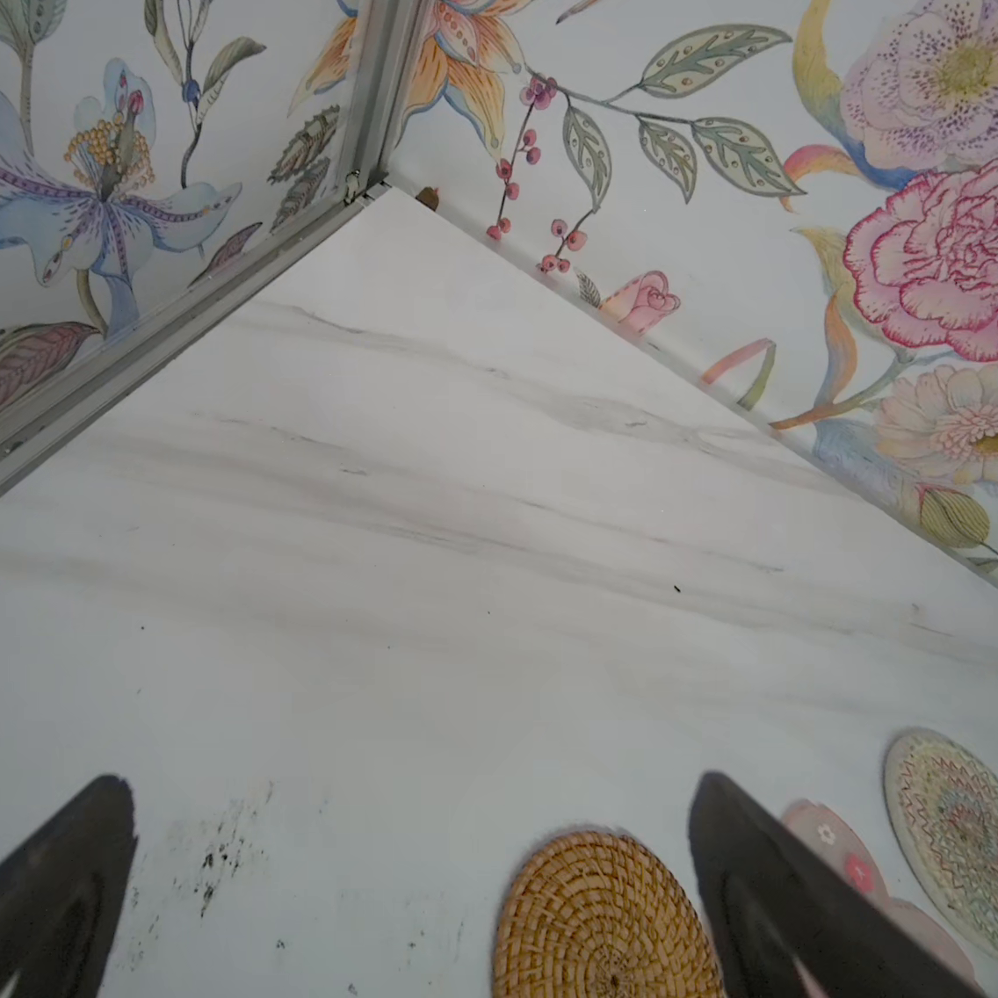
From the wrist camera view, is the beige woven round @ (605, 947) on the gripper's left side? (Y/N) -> N
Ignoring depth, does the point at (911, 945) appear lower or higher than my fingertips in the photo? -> lower
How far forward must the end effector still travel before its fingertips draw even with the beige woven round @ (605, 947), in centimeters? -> 7.8 centimeters
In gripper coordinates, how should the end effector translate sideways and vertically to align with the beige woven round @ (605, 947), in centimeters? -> 8.4 centimeters right, then 19.4 centimeters down
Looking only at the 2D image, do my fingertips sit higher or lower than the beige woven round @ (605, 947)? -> higher
